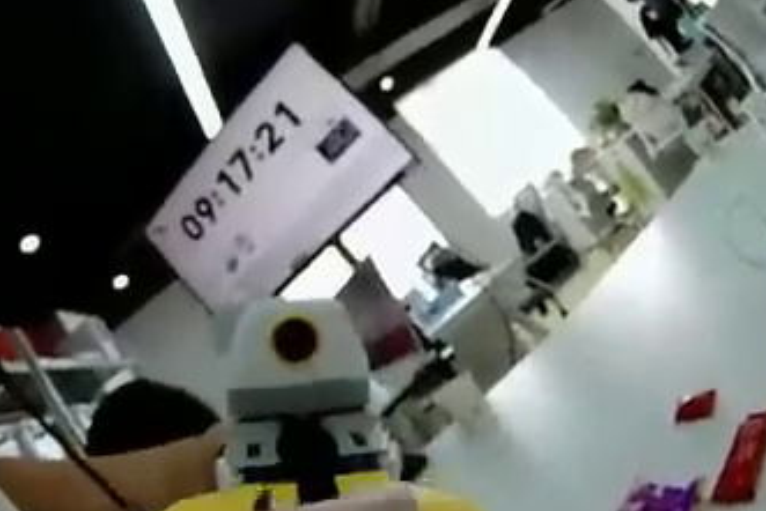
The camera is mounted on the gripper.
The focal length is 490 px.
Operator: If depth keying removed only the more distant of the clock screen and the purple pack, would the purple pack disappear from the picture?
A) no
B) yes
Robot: A)
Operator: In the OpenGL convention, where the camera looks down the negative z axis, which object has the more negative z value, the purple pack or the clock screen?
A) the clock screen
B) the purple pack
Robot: A)
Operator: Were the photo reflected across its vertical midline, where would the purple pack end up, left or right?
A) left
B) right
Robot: A)
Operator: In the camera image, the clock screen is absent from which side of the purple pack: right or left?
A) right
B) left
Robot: A)
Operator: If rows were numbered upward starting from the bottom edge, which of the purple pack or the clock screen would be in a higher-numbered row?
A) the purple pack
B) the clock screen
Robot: B)
